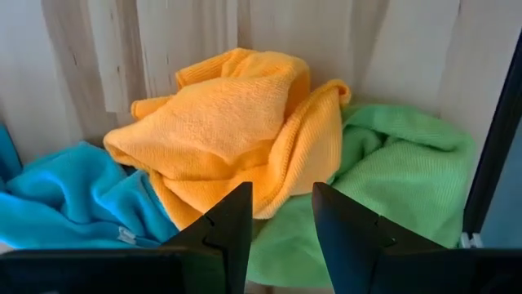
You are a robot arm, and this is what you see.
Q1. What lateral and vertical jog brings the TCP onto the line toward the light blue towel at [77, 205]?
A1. Left by 19.5 cm / down by 8.6 cm

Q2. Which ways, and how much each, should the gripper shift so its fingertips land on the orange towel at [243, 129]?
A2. Left by 2.5 cm / up by 0.1 cm / forward by 9.6 cm

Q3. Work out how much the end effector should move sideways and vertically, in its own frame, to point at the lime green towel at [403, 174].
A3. Right by 10.5 cm / down by 3.7 cm

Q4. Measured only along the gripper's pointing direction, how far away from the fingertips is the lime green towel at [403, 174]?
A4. Around 10.0 cm

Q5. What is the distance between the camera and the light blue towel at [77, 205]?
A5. Around 26.0 cm

